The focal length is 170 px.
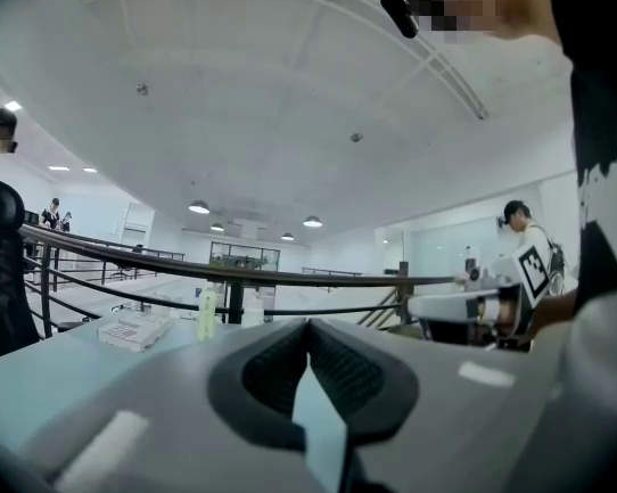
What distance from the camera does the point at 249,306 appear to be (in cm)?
63.5

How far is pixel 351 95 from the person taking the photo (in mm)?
2028

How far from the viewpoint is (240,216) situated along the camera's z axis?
636.8cm

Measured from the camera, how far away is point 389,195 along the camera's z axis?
3.72 meters

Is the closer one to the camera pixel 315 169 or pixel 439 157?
pixel 439 157

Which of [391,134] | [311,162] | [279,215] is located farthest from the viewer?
[279,215]

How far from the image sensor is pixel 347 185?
4666mm

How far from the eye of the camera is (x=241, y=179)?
4.57 meters

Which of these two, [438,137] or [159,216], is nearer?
[438,137]

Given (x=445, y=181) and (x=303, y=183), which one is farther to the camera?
(x=303, y=183)

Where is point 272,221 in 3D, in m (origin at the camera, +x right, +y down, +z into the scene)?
(-1.396, -0.972, 6.538)

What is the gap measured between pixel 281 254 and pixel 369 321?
172.11 inches

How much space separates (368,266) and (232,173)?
457.6 cm

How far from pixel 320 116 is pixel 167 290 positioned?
7.24 meters

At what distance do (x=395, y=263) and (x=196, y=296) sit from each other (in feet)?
26.77

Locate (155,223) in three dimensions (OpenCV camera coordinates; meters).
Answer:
(-4.807, -0.648, 4.278)

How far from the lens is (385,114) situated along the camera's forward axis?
2291 mm

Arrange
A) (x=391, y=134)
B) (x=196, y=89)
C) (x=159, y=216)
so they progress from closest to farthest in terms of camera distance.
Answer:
1. (x=196, y=89)
2. (x=391, y=134)
3. (x=159, y=216)

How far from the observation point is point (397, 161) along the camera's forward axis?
11.127ft

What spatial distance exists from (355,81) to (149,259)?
120.13 inches

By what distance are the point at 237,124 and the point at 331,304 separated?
3.75m

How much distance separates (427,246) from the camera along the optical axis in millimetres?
4537

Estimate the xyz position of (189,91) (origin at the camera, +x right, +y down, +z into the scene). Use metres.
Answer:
(-1.927, -2.484, 1.800)
